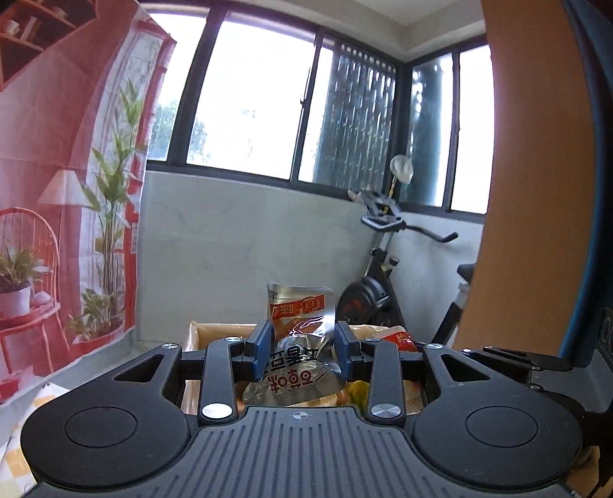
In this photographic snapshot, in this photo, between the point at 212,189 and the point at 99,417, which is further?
the point at 212,189

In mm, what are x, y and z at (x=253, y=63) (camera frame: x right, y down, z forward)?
(-335, -1293, 1549)

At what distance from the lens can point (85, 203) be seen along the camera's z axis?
0.82 meters

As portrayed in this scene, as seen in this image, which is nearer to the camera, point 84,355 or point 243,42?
point 84,355

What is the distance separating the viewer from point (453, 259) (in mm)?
1320

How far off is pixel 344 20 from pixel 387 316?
2014mm

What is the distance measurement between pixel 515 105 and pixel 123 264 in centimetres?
155.1

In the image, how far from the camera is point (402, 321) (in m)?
1.30

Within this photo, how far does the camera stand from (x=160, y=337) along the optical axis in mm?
1510

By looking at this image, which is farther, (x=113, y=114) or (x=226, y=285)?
(x=226, y=285)

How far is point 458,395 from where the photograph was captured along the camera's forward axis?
0.198 ft

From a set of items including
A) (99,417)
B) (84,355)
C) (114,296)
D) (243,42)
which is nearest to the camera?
(99,417)

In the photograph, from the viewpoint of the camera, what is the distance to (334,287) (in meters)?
1.88

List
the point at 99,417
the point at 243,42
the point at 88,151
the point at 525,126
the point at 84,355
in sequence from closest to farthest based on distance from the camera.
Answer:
the point at 99,417, the point at 525,126, the point at 88,151, the point at 84,355, the point at 243,42

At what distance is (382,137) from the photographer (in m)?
2.00

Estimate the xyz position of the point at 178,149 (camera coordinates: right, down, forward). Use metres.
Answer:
(-0.749, -0.655, 1.498)

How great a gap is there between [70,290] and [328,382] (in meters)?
1.11

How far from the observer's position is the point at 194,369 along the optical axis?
9.1cm

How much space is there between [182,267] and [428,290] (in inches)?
54.33

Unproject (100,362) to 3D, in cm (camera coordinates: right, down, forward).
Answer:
(-94.5, 48.2, 101.8)

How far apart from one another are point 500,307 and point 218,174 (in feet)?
5.05

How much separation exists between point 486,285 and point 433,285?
886mm

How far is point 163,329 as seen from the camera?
1.51 meters
